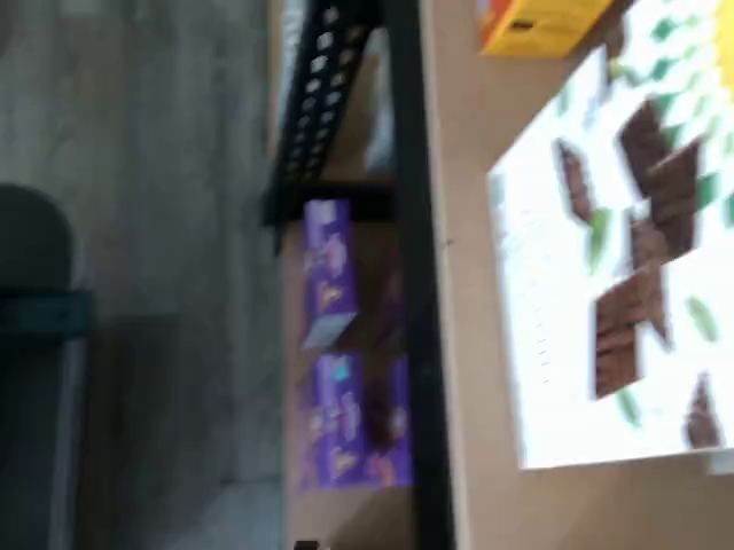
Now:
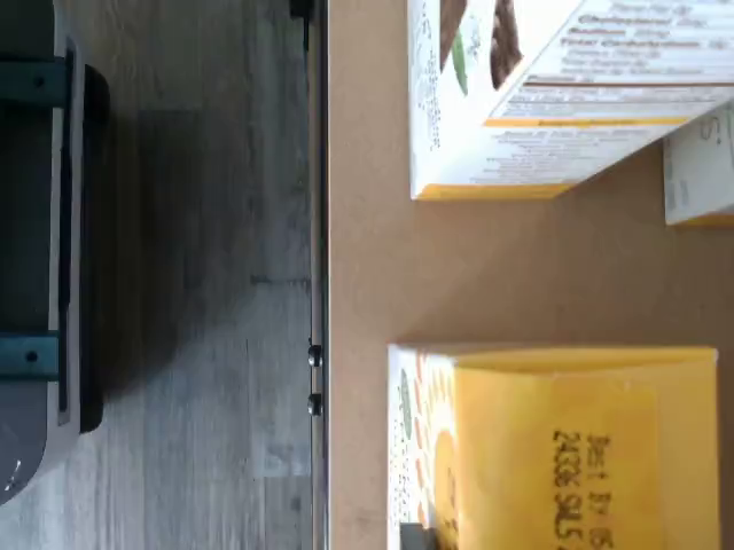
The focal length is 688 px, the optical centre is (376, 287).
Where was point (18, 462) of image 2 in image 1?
out of view
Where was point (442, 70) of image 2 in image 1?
[599, 397]
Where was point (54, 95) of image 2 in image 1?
[74, 326]
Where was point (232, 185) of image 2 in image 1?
[203, 385]
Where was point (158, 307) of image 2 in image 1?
[123, 516]
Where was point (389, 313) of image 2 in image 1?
out of view
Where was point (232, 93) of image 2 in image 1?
[205, 298]
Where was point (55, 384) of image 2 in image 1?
out of view
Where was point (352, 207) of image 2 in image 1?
[479, 478]
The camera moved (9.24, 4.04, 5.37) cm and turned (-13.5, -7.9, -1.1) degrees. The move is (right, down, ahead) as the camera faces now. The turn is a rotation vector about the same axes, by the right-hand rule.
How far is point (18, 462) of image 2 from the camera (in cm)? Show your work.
In image 1: out of view, so can't triangulate
Depth ≈ 59.4 cm
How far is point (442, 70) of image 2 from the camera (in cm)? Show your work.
In image 1: (599, 397)
Lens distortion: small
With the camera's turn undone = (599, 397) rotated by (13.5, 7.9, 1.1) degrees = (706, 241)
Parallax in x = 706 − 442 = 264 px
Pixels from centre = 706 − 376 = 330 px
Depth = (focal length × move right − pixels from centre × move ahead) ÷ parallax = (688 × 9.24 − 330 × 5.37) ÷ 264 = (6357.12 − 1772.1) ÷ 264 = 4585.02 ÷ 264 = 17.4 cm
